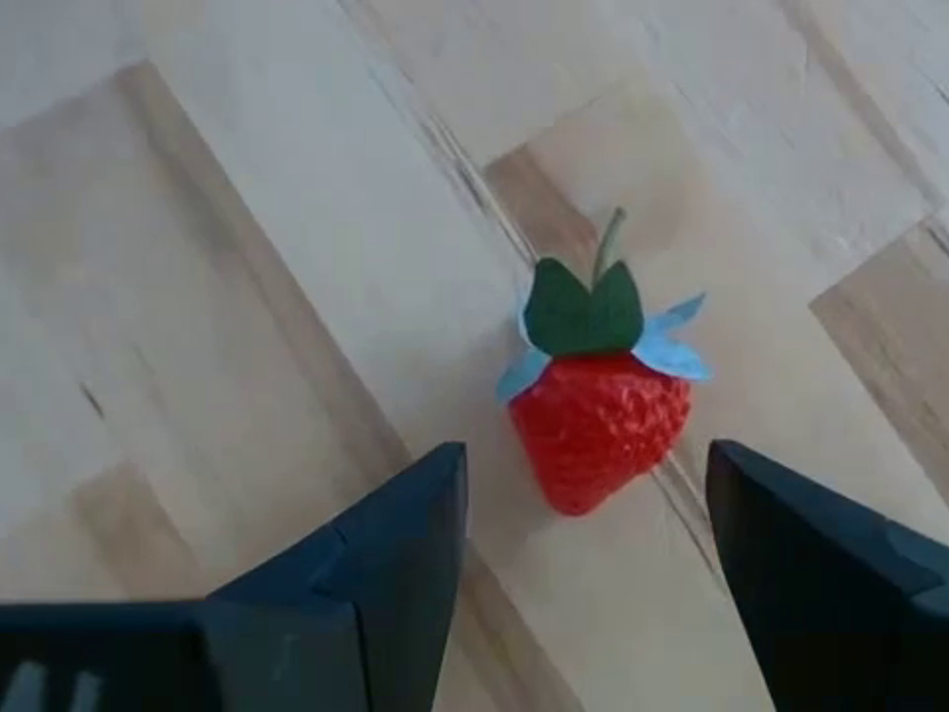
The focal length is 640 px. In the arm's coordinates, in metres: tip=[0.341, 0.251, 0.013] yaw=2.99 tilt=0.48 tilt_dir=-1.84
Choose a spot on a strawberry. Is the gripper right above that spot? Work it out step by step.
Strawberry: pixel (594, 386)
Where the gripper would land: (592, 470)
Error right in the image: about -0.001 m
Error up in the image: about 0.013 m
Image right, in the arm's axes = (cos(yaw), sin(yaw)) = (cos(2.99), sin(2.99)) = (-0.989, 0.151)
Image up, in the arm's axes = (-sin(yaw), cos(yaw)) = (-0.151, -0.989)
Move = error right * image right + error up * image up = -0.001 * (-0.989, 0.151) + 0.013 * (-0.151, -0.989) = (-0.001, -0.013) m
New position = tip + move = (0.341, 0.251) + (-0.001, -0.013) = (0.340, 0.238) m
Length of the move = sqrt((-0.001)^2 + (-0.013)^2) = 0.013 m
Lined up (within 0.02 m)? 0.013 < 0.02, so yes
